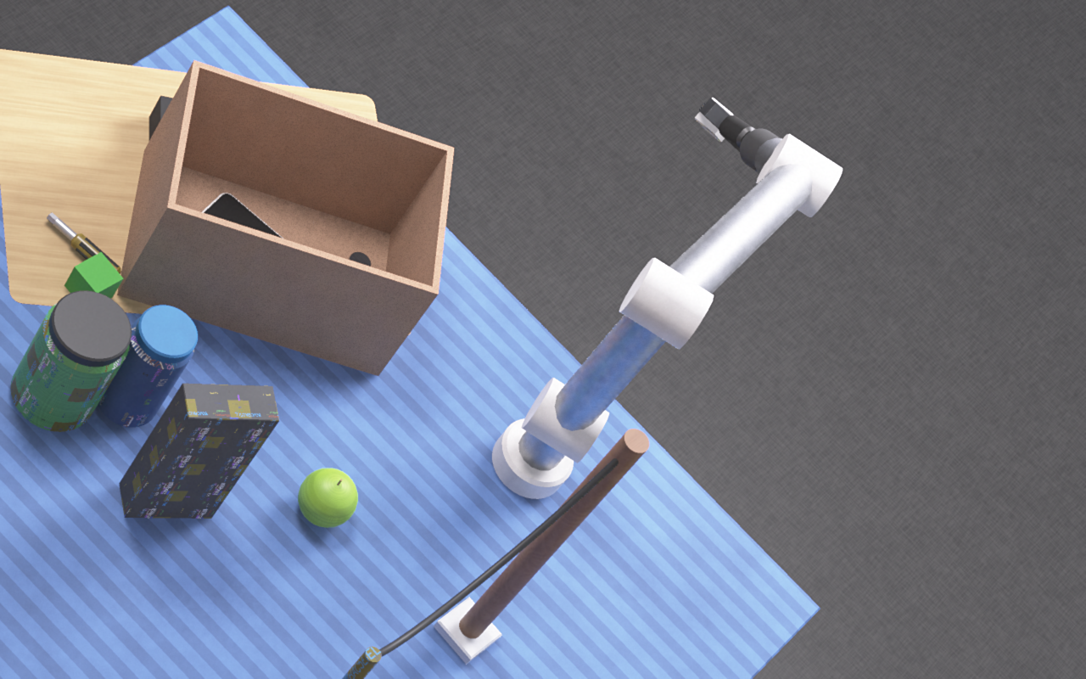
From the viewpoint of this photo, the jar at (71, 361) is 2.9 m away.
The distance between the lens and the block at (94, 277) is 3.1 m.
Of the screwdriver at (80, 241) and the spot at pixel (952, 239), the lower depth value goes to the screwdriver at (80, 241).
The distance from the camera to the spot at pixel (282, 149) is 3.2 m.
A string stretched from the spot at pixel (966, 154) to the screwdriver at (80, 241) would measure 2.2 m.
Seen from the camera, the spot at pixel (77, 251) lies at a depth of 3.1 m.
